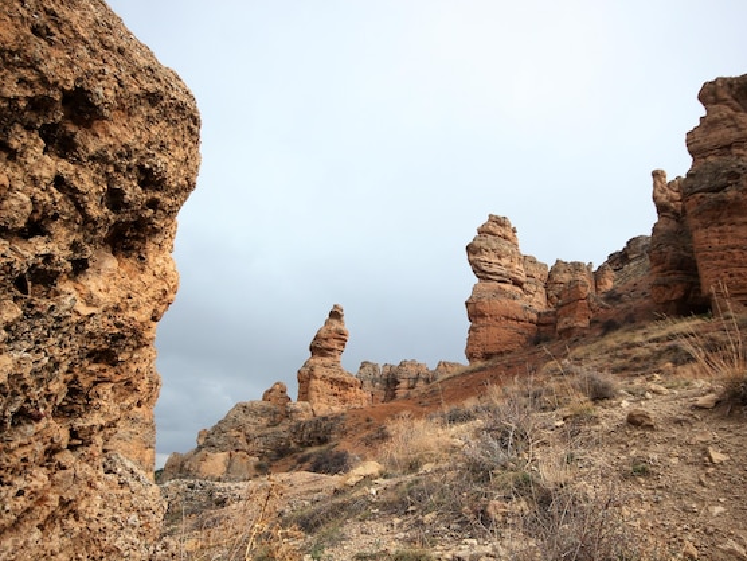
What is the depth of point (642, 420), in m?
5.918
